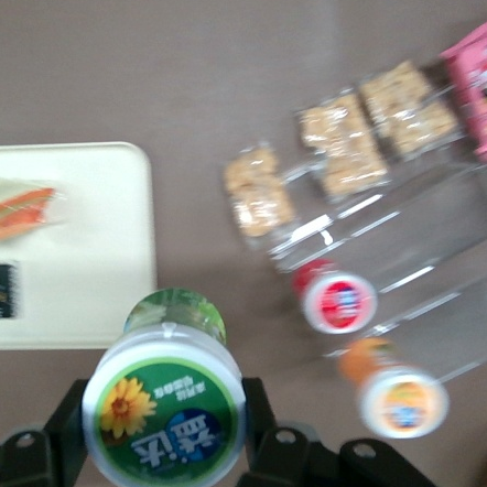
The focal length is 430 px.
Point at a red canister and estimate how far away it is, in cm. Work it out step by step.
Pixel: (336, 299)
Opposite edges: (316, 329), (345, 272)
Size in the image = √((345 - 316)² + (329 - 272)²) = 64 px
Real size ≈ 5.8 cm
Depth = focal length × real size / size in the image = 430 × 5.8 / 64 = 39.0 cm
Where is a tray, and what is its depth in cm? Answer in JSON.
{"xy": [94, 269], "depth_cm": 55.8}
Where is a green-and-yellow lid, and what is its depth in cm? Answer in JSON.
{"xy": [163, 408], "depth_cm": 13.3}
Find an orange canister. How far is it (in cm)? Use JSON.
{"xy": [400, 394], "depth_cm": 32.4}
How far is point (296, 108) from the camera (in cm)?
51.5
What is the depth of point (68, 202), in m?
0.545
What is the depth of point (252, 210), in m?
0.486
